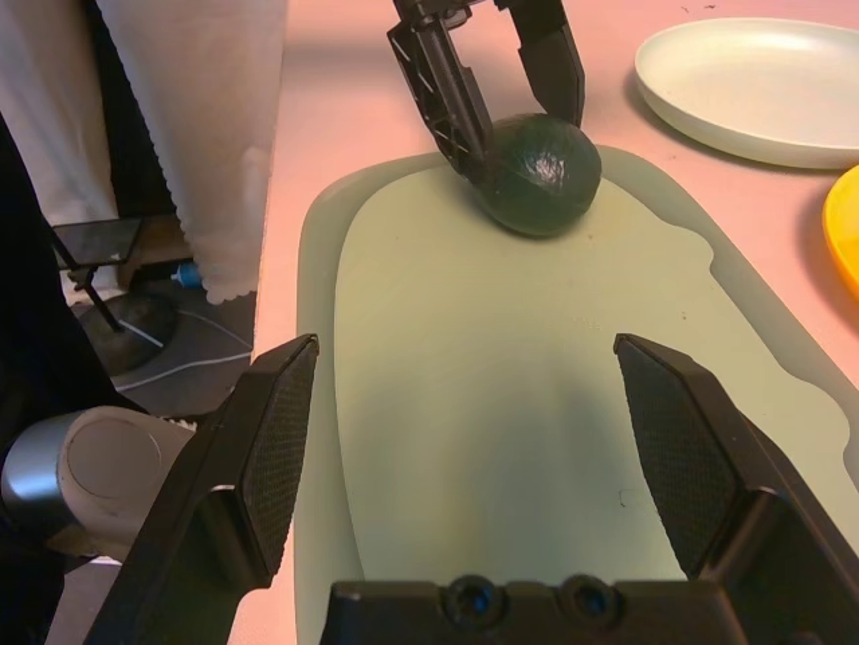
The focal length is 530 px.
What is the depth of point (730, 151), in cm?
34.0
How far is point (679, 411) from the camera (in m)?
0.10
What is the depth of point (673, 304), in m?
0.26
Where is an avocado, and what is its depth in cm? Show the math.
Location: (538, 184)
Opposite edges: (522, 233), (557, 118)
Apparent span = √((557 − 522)² + (233 − 118)²) = 120 px
Physical span ≈ 6.1 cm
Distance = focal length × physical span / apparent span = 530 × 6.1 / 120 = 26.9 cm
